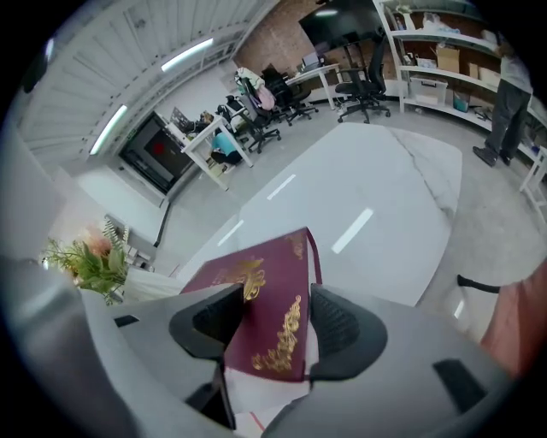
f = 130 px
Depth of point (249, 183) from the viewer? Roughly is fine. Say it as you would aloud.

one hundred fifty centimetres

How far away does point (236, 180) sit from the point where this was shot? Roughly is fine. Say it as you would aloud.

one hundred seventy-five centimetres

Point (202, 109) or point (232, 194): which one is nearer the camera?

point (232, 194)

